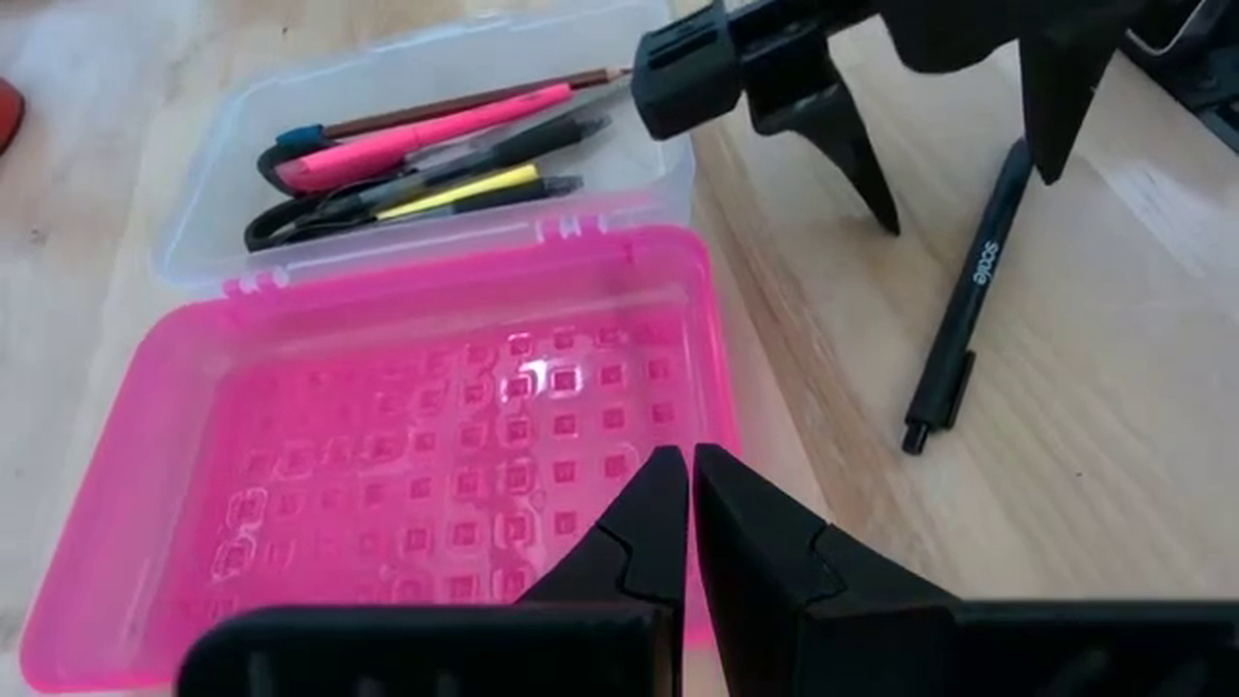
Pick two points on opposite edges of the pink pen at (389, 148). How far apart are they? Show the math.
True span ≈ 13.9 cm
Edges: (286, 183), (570, 88)
Span in the image = sqrt((570 - 286)^2 + (183 - 88)^2) = 299 px
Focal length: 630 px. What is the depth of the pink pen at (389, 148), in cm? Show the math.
Distance = focal length * true span / span in the image = 630 * 13.9 / 299 = 29.3 cm
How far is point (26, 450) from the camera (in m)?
0.267
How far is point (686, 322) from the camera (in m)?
0.233
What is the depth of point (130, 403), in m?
0.234
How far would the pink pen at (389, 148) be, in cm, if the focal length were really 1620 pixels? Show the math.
Distance = focal length * true span / span in the image = 1620 * 13.9 / 299 = 75.3 cm
